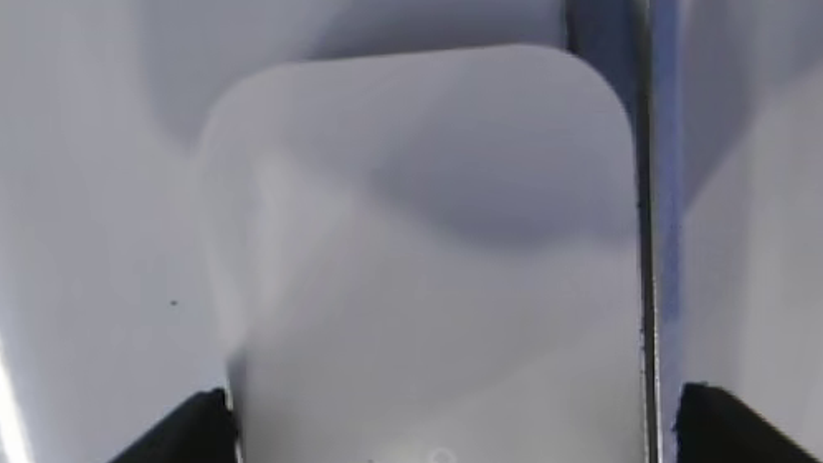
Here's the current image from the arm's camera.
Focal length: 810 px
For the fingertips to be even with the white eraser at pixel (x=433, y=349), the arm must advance 7 mm.
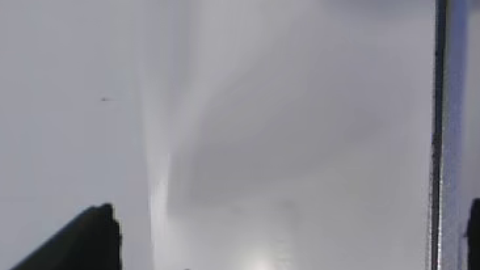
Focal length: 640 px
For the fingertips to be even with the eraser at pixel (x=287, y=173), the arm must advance 26 mm.
